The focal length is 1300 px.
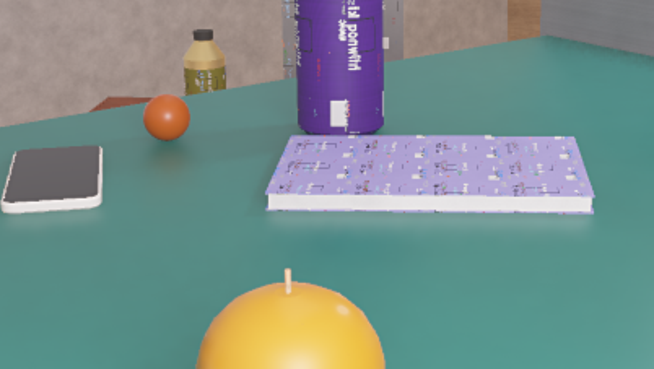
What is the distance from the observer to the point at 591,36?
1464 millimetres

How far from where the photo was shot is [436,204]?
2.987 ft

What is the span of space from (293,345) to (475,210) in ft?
1.268

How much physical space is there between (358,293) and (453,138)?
0.993ft

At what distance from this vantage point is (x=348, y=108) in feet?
3.559

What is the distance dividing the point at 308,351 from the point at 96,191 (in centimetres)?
43.8

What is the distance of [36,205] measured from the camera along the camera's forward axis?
0.926m

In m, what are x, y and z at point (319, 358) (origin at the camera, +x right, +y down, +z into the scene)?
(-0.003, 0.072, 0.544)

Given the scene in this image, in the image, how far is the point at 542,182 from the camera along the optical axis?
92.7 centimetres

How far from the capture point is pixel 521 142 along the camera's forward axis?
1031 mm

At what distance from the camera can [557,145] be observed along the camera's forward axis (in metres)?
1.020

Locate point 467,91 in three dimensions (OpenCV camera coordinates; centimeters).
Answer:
(13.6, -8.9, 125.5)

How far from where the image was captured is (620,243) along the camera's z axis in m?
0.844
